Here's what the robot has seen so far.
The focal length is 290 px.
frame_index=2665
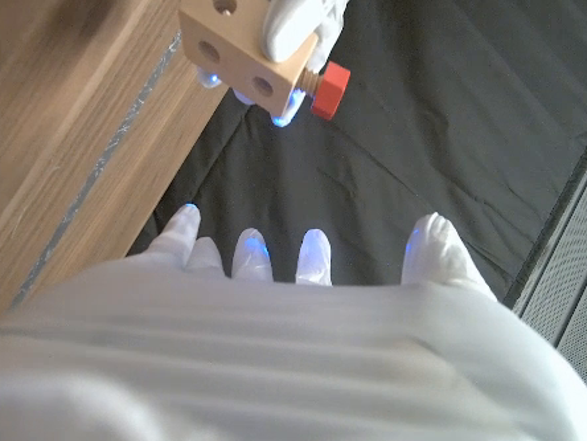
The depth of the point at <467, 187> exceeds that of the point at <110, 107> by 42 cm.
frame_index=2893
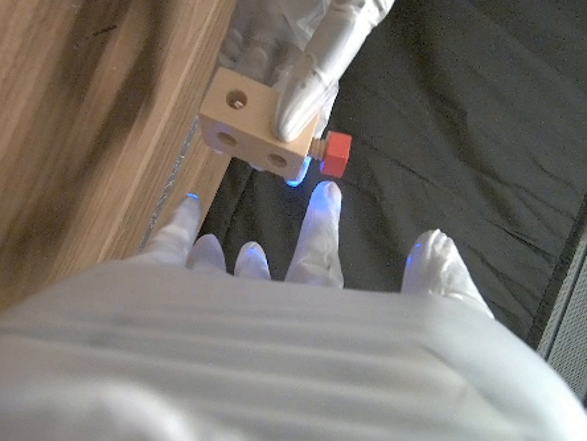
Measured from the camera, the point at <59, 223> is 21 cm away.
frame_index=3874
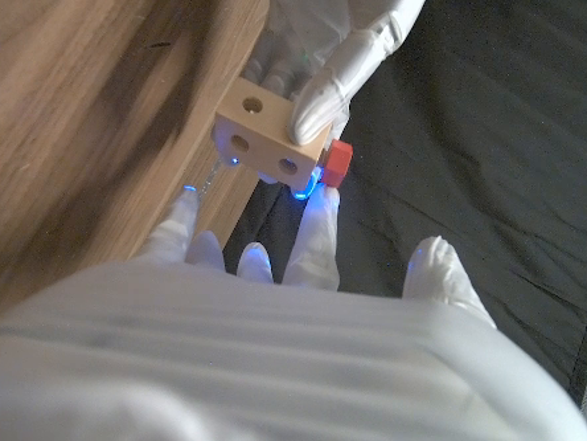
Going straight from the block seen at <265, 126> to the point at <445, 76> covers 77 cm.
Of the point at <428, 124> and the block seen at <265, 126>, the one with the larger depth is the point at <428, 124>.
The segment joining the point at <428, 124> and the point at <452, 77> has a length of 13 cm.
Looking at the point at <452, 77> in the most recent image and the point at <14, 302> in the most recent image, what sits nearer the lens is the point at <14, 302> in the most recent image.
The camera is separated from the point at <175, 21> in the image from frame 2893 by 25 cm.
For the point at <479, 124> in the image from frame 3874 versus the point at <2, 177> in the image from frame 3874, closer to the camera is the point at <2, 177> in the image from frame 3874.
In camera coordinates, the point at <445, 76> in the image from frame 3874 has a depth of 75 cm.
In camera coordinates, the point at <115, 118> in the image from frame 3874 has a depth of 20 cm.
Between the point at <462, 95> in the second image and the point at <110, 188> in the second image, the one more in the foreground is the point at <110, 188> in the second image.
